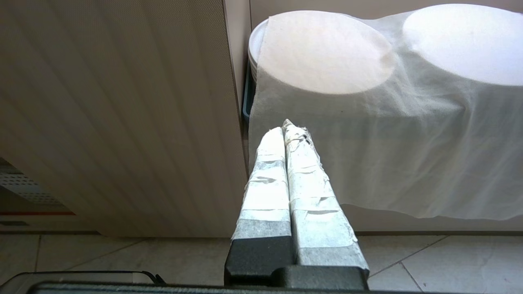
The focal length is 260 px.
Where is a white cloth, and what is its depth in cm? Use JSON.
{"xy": [416, 130], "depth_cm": 38.0}
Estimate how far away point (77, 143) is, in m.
0.406
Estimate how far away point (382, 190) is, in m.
0.495
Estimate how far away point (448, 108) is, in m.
0.372
